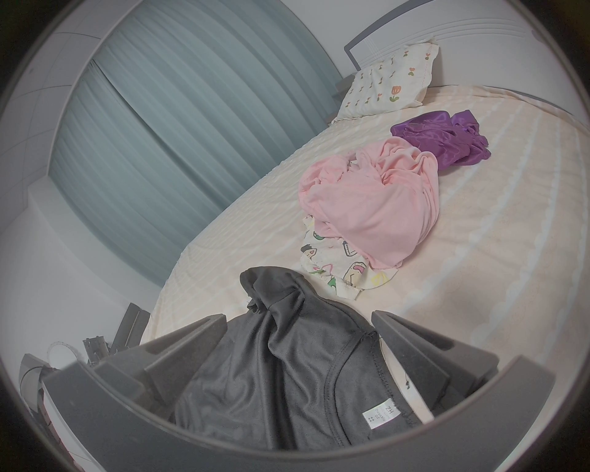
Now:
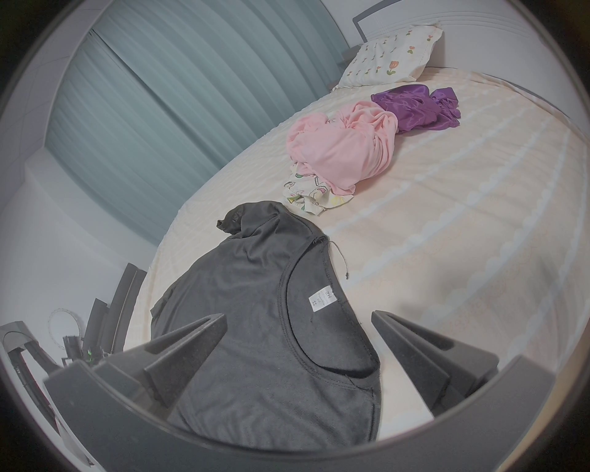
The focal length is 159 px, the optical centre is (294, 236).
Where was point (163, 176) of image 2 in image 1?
[165, 216]
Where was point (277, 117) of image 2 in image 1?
[278, 154]
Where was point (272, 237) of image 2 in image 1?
[298, 325]
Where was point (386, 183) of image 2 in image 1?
[436, 249]
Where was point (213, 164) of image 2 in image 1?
[216, 205]
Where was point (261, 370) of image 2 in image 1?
out of view
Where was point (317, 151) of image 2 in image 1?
[350, 215]
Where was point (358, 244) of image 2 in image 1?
hidden
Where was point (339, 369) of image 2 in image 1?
out of view
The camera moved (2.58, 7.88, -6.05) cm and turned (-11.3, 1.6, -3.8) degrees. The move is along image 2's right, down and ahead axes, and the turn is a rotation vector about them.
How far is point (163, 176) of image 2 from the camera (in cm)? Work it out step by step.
Same point in image 1: (165, 216)
Lens distortion: too large to triangulate
Depth by eye ≈ 134.4 cm
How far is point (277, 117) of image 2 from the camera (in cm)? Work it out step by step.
Same point in image 1: (278, 154)
Lens distortion: too large to triangulate
Depth by eye ≈ 119.5 cm
